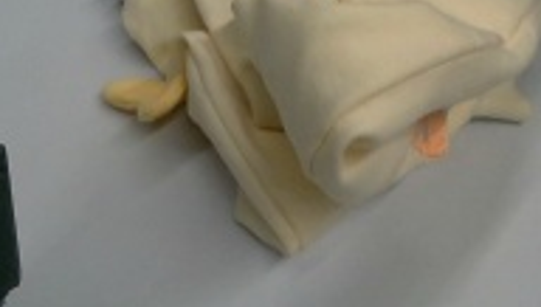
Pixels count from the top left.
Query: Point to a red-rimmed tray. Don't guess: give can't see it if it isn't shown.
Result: can't see it
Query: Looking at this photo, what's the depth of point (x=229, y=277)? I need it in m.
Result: 0.201 m.
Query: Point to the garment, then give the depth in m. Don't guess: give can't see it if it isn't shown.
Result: (x=339, y=54), 0.156 m
